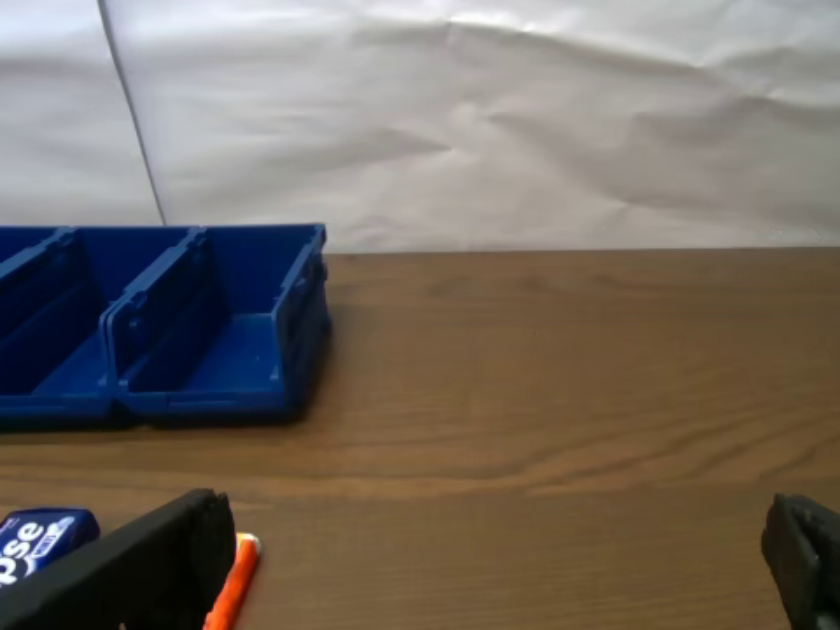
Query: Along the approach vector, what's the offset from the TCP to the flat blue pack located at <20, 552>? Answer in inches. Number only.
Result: 3.7
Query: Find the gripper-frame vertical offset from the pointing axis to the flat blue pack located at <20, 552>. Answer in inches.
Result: 5.2 down
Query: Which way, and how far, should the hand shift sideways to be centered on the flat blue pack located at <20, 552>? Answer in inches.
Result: 8.4 left
